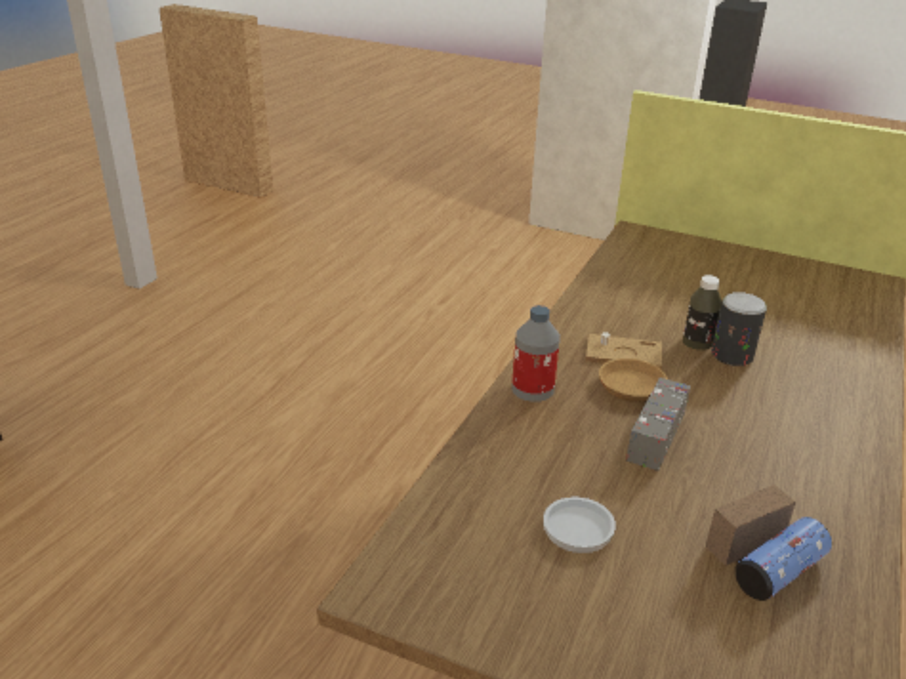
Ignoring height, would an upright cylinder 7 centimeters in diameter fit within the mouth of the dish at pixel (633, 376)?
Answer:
Yep.
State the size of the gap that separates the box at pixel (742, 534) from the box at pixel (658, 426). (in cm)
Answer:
15 centimeters.
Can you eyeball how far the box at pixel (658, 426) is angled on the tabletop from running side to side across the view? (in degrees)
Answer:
63 deg.
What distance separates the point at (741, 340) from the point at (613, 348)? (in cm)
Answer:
22 centimeters.
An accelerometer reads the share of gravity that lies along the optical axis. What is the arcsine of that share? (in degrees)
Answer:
31 deg.
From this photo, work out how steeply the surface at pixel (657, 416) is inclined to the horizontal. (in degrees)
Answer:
0 deg.
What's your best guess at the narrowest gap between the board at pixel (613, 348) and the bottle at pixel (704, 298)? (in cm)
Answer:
5 centimeters.
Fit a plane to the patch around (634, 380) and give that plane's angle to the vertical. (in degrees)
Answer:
90 deg.
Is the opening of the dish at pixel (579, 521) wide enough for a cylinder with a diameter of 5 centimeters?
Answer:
Yep.
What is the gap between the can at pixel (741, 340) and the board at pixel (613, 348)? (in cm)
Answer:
9 centimeters.
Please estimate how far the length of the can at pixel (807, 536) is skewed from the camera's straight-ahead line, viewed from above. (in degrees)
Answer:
52 deg.
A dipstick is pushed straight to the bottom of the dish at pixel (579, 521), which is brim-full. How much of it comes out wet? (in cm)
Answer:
1 centimeter.
